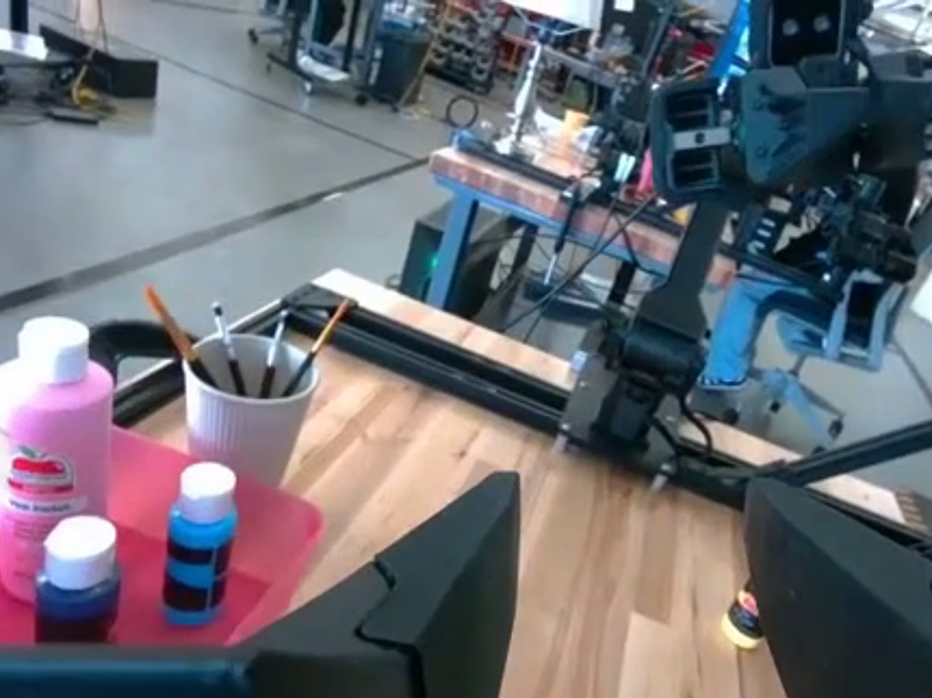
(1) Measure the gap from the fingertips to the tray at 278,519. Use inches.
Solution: 15.1 in
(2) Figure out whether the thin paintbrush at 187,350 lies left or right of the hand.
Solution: left
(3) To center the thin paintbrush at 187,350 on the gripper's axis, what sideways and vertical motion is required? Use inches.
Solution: left by 9.8 in, down by 2.6 in
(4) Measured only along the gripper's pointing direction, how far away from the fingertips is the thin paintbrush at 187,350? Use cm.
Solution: 32.2 cm
